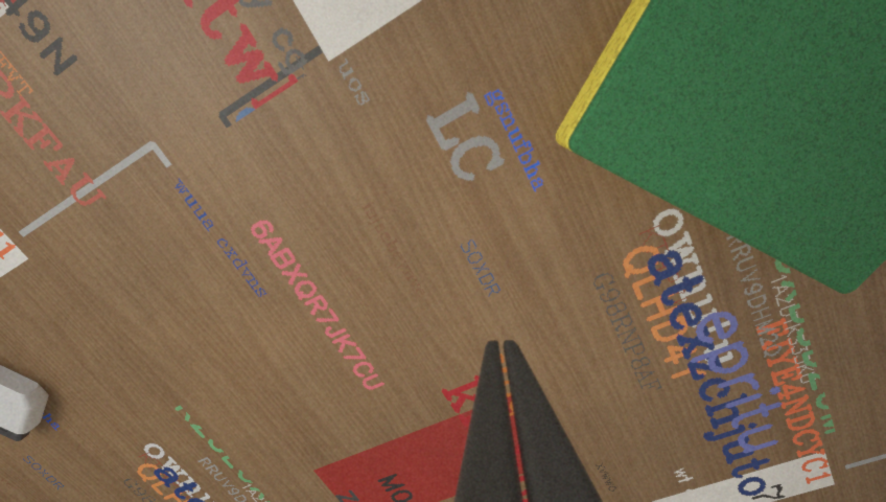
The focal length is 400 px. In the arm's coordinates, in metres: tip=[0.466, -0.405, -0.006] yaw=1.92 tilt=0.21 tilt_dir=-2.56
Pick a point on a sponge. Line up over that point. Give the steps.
Sponge: pixel (751, 123)
Spot straight below the gripper: (487, 235)
Gap right in the picture ≈ 0.077 m
Gap up in the picture ≈ 0.043 m
Picture right, in the arm's axes = (cos(yaw), sin(yaw)) = (cos(1.92), sin(1.92)) = (-0.342, 0.940)
Picture up, in the arm's axes = (-sin(yaw), cos(yaw)) = (-0.940, -0.342)
Move = gap right * picture right + gap up * picture up = 0.077 * (-0.342, 0.940) + 0.043 * (-0.940, -0.342) = (-0.067, 0.058) m
Target = tip + move = (0.466, -0.405) + (-0.067, 0.058) = (0.399, -0.347) m
Distance to move = sqrt((-0.067)^2 + 0.058^2) = 0.089 m
Lined up to begin with (within 0.02 m)? 0.089 >= 0.02, so no
